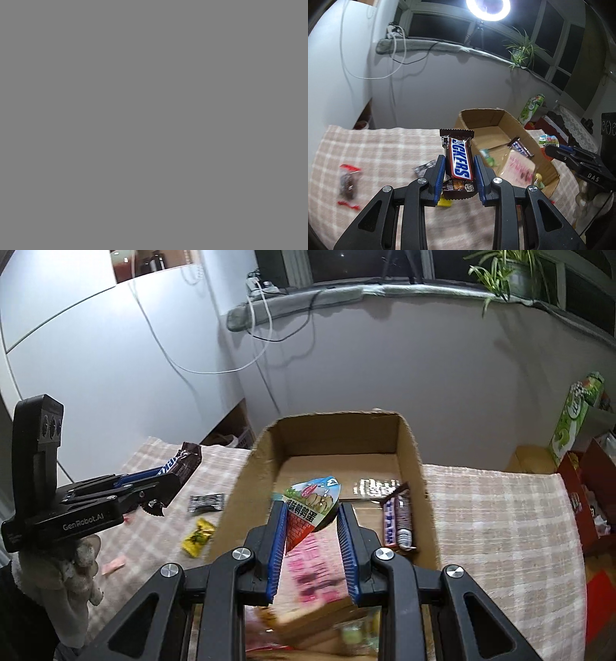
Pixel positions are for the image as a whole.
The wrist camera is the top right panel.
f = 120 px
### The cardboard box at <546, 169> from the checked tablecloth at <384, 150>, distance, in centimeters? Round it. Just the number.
37

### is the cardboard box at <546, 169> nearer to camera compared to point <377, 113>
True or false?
True

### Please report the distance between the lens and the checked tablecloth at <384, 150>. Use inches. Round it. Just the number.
8

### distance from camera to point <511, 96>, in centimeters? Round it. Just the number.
76

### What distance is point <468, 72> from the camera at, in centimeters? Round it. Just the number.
58

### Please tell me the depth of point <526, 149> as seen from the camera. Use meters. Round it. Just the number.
0.26

